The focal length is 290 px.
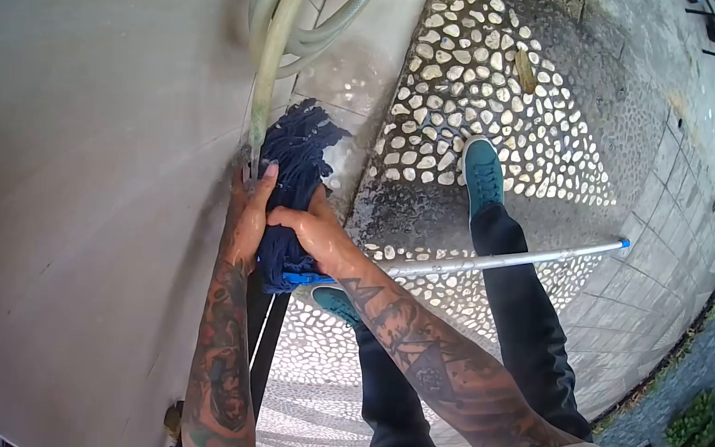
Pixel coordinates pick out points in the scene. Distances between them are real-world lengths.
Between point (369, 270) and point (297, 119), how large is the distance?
0.286m

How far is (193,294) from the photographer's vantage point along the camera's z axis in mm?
379

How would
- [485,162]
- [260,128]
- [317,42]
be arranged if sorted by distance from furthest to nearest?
[485,162], [317,42], [260,128]

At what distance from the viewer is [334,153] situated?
712 mm

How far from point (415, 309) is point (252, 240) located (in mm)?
209

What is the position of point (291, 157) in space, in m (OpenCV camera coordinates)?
(-0.097, -0.097, 0.406)

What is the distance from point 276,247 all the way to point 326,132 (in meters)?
0.232

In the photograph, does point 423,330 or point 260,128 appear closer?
point 260,128

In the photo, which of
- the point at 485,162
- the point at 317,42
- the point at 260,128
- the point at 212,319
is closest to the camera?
the point at 260,128

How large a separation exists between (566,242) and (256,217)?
3.034 feet

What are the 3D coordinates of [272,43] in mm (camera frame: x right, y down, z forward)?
(-65, -138, 180)

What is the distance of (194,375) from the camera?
0.238 m

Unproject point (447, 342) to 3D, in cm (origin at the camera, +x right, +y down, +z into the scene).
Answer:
(9.2, 12.2, 26.3)

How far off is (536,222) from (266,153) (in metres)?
0.764

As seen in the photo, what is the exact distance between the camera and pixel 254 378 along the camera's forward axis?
48.5 centimetres

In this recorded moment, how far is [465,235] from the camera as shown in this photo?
2.528ft

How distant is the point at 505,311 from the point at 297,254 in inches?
17.39

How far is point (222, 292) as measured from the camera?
292 millimetres

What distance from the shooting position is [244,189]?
15.10 inches

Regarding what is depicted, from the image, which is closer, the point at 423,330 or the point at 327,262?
the point at 423,330

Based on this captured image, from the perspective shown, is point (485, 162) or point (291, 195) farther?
point (485, 162)

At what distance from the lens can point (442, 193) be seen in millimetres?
713

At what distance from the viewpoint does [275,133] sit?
1.354 feet
